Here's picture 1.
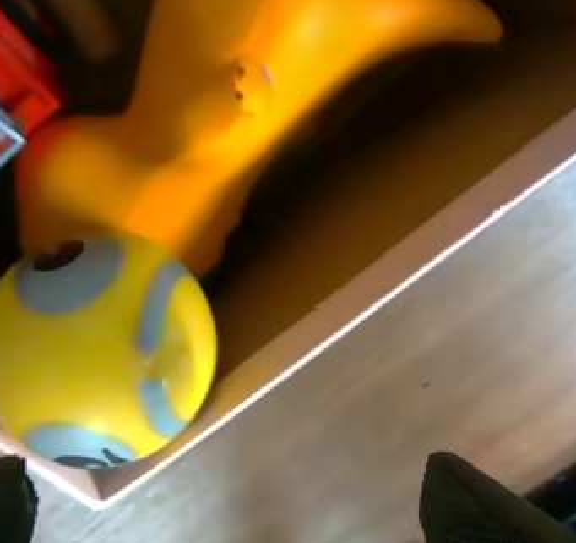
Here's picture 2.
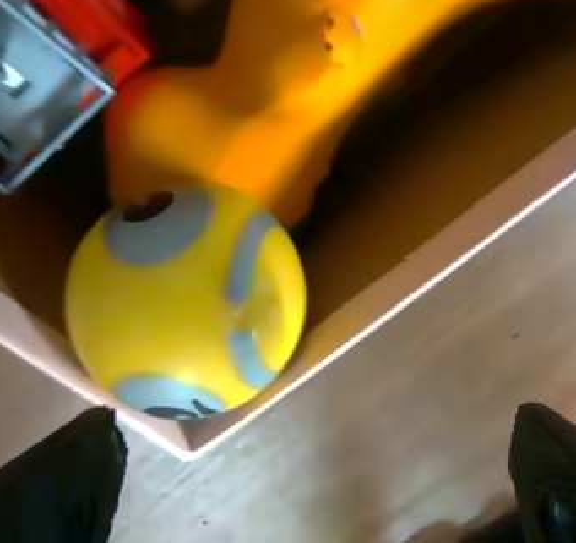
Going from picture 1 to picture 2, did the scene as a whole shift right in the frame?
Yes
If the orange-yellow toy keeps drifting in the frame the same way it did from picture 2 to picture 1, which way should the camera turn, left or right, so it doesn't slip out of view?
Left
